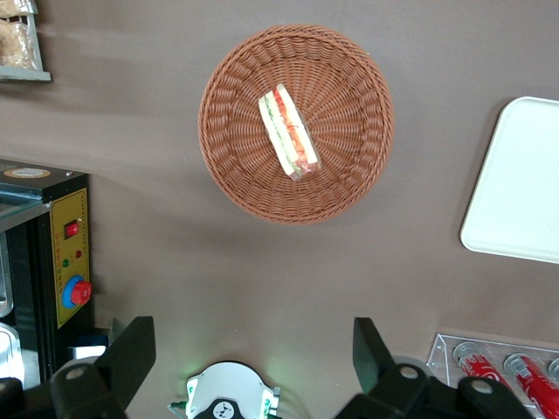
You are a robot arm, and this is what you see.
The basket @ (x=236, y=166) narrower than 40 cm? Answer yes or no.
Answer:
yes
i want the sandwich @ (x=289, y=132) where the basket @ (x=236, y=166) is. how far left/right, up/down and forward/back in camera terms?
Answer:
left by 8.7 cm; down by 3.3 cm; forward by 9.9 cm
